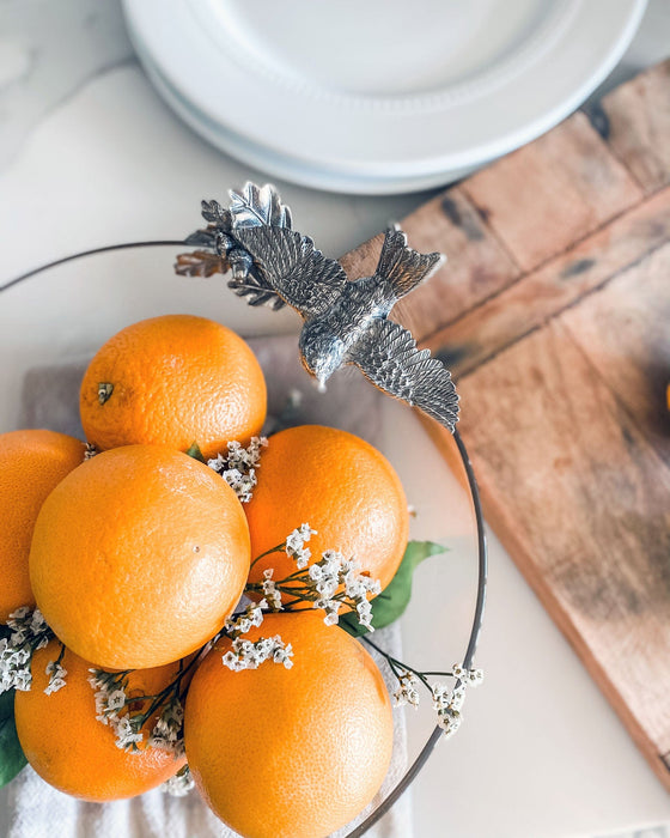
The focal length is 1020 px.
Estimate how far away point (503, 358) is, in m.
0.515
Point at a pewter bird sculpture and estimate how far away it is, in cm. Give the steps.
Pixel: (327, 296)
Endpoints: (202, 205), (456, 394)
Apparent size = √((456 - 202)² + (394 - 205)²) = 317 px
Physical size ≈ 11.7 cm
Distance = focal length × physical size / apparent size = 1020 × 11.7 / 317 = 37.6 cm
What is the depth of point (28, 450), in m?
0.392
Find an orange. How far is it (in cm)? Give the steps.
Pixel: (138, 556)
Endpoints: (71, 647), (207, 467)
Apparent size = √((207 - 71)² + (647 - 467)²) = 226 px
Physical size ≈ 7.6 cm
Distance = focal length × physical size / apparent size = 1020 × 7.6 / 226 = 34.3 cm
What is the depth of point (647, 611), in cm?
47.5
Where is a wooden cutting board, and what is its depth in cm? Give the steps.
Pixel: (570, 378)
Endpoints: (540, 139), (665, 785)
Apparent size = √((665 - 540)² + (785 - 139)²) = 658 px
Physical size ≈ 33.4 cm
Distance = focal length × physical size / apparent size = 1020 × 33.4 / 658 = 51.8 cm
